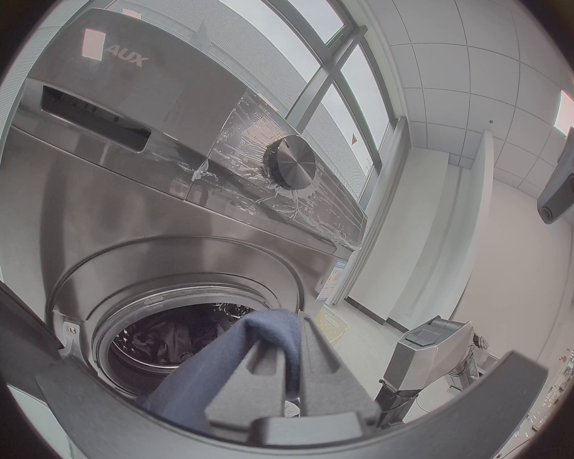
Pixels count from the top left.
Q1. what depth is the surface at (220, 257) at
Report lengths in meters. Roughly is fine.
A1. 0.17 meters

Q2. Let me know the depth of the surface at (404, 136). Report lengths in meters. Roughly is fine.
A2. 1.83 meters

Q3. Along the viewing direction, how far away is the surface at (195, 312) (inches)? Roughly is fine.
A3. 17 inches

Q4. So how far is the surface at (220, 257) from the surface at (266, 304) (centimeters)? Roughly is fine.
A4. 12 centimeters

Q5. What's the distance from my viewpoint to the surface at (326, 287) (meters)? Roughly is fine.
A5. 0.35 meters

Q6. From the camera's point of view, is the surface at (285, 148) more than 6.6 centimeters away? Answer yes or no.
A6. Yes

